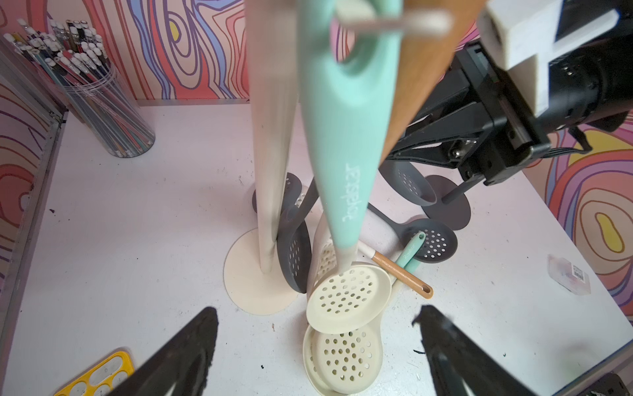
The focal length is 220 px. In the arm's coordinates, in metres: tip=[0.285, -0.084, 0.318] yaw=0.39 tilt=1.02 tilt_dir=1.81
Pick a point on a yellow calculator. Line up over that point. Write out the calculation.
Yellow calculator: at (108, 373)
Going straight down, the gripper lands at: (274, 331)
Offset right in the picture ≈ -0.206 m
Offset up in the picture ≈ -0.044 m
Picture right, in the arm's axes = (cos(yaw), sin(yaw)) = (cos(0.39), sin(0.39)) = (0.925, 0.380)
Picture up, in the arm's axes = (-sin(yaw), cos(yaw)) = (-0.380, 0.925)
Move = offset right × picture right + offset up × picture up = -0.206 × (0.925, 0.380) + (-0.044) × (-0.380, 0.925) = (-0.174, -0.119) m
New position = tip + move = (0.285, -0.084) + (-0.174, -0.119) = (0.111, -0.203) m
Length of the move = √((-0.174)² + (-0.119)²) = 0.211 m
Lined up before the move (within 0.02 m)? 0.211 ≥ 0.02, so no
